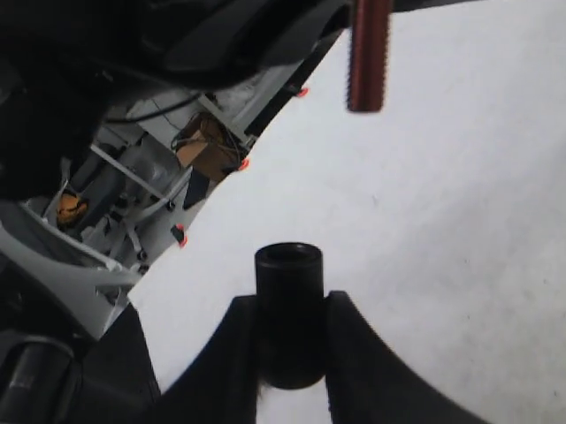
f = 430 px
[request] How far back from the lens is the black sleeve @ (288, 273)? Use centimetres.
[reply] 10.3 centimetres, roughly.
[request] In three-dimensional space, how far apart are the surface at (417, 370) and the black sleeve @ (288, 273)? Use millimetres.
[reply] About 241 millimetres, straight-line.
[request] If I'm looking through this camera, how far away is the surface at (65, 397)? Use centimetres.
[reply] I'd say 39.7 centimetres.
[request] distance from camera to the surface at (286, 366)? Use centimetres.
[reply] The camera is 10.6 centimetres from the surface at (286, 366).
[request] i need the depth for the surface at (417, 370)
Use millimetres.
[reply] It's about 302 millimetres away.
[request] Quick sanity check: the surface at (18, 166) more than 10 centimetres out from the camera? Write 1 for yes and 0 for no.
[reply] 1
